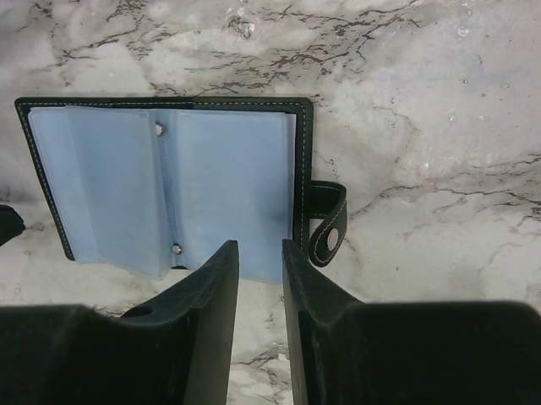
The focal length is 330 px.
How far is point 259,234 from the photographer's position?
17.7 cm

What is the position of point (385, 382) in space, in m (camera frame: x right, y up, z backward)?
(0.010, -0.016, -0.029)

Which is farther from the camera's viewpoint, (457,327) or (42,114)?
(42,114)

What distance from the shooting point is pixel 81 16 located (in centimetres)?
15.6

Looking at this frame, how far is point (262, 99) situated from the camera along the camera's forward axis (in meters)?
0.155

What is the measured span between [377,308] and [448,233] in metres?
0.155

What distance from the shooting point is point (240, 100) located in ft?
0.514

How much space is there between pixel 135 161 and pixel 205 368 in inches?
4.95

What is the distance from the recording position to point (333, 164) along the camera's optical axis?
0.164 metres

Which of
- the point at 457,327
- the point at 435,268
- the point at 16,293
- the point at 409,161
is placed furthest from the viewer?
the point at 16,293

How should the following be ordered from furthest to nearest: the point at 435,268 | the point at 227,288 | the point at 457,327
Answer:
the point at 435,268, the point at 227,288, the point at 457,327

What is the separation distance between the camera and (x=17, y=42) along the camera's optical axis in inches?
6.61

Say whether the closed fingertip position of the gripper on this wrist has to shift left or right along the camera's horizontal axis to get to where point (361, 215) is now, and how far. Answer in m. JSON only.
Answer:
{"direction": "right", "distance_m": 0.052}

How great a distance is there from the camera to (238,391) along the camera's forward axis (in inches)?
9.99

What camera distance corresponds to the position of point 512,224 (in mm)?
159

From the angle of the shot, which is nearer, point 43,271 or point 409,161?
point 409,161

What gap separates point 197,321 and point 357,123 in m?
0.118

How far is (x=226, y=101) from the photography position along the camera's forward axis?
0.158 metres

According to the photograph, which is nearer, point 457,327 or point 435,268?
point 457,327

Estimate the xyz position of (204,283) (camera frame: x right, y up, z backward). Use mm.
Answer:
(-19, -22, -94)

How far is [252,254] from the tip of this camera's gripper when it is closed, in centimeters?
3.5

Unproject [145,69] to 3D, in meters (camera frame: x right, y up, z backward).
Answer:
(-0.062, 0.066, -0.161)

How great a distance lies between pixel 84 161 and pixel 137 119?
42 millimetres

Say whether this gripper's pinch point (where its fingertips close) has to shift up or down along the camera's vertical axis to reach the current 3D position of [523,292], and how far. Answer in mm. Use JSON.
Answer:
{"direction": "down", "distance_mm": 27}

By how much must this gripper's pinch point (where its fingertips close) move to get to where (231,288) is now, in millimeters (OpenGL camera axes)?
(-9, -11, 28)

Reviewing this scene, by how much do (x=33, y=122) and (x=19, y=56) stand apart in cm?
3.5

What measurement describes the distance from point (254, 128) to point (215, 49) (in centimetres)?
4.0
